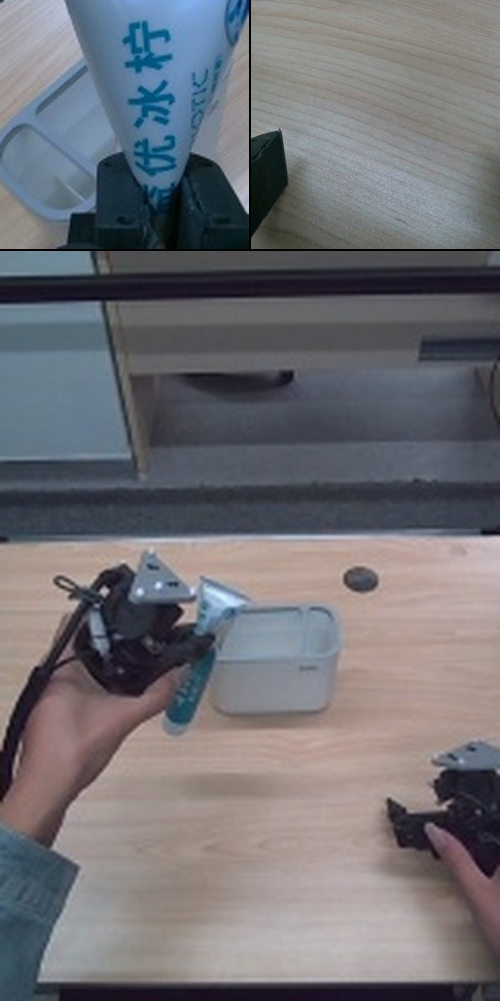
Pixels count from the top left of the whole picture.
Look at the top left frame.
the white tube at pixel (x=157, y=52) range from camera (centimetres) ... 7
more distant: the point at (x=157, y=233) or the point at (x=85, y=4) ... point at (x=157, y=233)
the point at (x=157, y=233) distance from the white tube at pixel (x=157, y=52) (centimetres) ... 4
